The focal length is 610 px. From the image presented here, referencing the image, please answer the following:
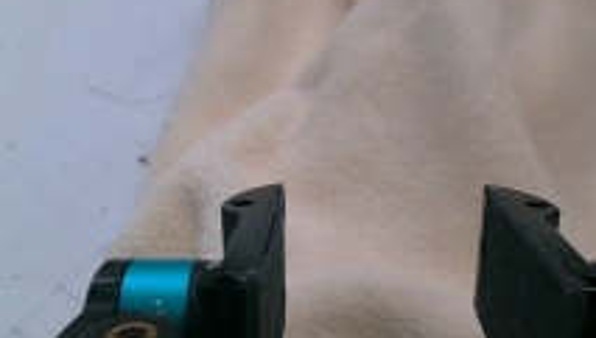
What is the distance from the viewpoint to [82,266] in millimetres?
218

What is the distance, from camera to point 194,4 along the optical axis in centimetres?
31.5

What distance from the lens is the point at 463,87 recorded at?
0.717ft

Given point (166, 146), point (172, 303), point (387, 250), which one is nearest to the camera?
point (172, 303)

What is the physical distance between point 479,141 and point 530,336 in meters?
0.137

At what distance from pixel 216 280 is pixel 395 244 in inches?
5.18

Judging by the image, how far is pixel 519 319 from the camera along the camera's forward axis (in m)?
0.086

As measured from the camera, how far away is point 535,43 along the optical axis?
0.256m

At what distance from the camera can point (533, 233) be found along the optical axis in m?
0.087

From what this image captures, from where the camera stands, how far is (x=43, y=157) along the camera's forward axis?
9.92 inches

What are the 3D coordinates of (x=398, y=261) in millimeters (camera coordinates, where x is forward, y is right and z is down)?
(194, 33, 30)

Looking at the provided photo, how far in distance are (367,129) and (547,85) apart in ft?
0.287

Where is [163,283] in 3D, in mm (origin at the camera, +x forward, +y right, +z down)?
(81, -18, 15)

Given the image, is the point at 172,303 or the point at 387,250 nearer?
the point at 172,303

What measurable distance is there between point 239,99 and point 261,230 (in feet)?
0.563

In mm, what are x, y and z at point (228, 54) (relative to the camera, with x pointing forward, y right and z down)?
(264, -29, -48)

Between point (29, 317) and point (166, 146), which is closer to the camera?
point (29, 317)

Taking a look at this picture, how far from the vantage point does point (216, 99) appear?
252mm

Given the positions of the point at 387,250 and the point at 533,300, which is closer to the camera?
the point at 533,300

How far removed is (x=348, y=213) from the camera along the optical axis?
20.5 centimetres

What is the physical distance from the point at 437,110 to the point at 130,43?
0.157 metres

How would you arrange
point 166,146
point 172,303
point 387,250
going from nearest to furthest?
point 172,303, point 387,250, point 166,146

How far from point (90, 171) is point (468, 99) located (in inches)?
5.85
